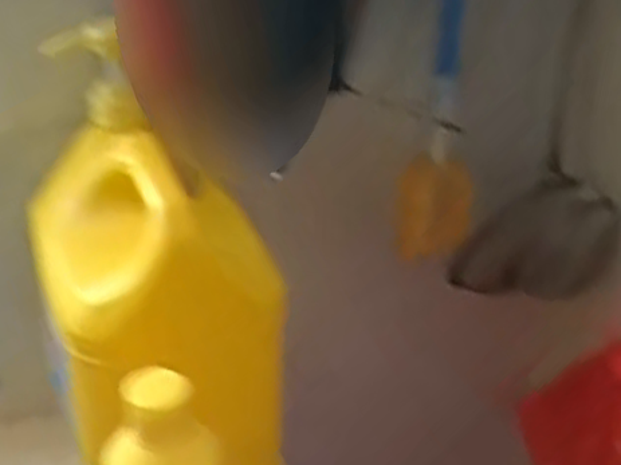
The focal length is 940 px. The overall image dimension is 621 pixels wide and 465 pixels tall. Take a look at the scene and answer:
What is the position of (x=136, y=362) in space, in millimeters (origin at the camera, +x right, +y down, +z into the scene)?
(-94, 70, 517)

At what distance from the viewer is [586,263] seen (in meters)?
0.714

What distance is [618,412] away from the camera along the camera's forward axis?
2.290 ft

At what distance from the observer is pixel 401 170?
64.0 cm

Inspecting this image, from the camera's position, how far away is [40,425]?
720mm

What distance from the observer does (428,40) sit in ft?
1.919

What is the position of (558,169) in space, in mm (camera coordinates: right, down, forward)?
(181, -46, 677)

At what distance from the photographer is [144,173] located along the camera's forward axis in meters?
0.531

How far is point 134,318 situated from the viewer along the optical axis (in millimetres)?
505

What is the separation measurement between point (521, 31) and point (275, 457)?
32.9cm

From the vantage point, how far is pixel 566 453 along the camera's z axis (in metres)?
0.757

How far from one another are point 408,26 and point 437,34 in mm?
23

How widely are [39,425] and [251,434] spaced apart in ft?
0.668

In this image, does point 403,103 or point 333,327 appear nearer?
point 403,103

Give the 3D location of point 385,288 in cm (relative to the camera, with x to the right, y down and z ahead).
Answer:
(7.2, 5.4, 89.3)

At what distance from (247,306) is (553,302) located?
32.5cm

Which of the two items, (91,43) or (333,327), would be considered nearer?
(91,43)

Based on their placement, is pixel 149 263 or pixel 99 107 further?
pixel 99 107

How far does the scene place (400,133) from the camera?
2.030ft

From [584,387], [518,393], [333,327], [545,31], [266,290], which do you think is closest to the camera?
[266,290]

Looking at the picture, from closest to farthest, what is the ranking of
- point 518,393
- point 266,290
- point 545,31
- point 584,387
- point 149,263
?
point 149,263
point 266,290
point 545,31
point 584,387
point 518,393

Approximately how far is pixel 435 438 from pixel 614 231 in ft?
1.124

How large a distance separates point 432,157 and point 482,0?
108 millimetres
